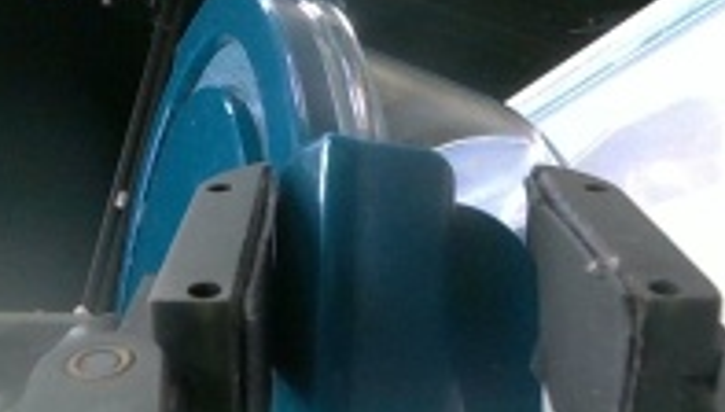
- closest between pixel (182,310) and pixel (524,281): Pixel (182,310).
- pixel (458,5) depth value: 1.63 meters.
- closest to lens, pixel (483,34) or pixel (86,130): Pixel (86,130).
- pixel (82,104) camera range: 1.35 meters.
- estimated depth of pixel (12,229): 1.23 meters.
